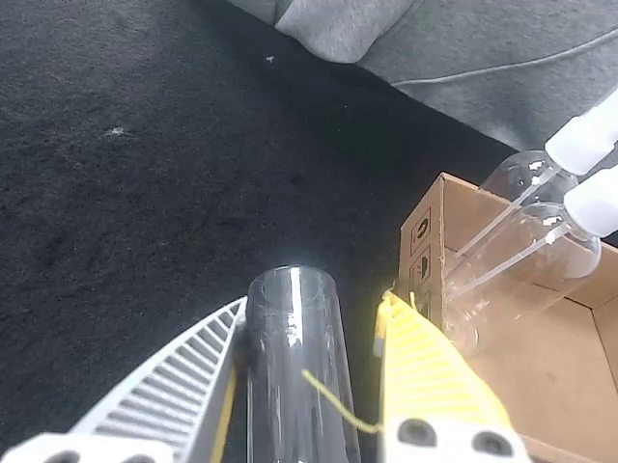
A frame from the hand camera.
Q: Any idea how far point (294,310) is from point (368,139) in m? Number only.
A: 0.261
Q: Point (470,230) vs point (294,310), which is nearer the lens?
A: point (294,310)
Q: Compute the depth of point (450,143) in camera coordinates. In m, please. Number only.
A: 0.405
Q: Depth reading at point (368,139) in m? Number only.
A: 0.365
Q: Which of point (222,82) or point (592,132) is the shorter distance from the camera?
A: point (592,132)
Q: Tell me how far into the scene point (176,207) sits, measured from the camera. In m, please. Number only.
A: 0.254
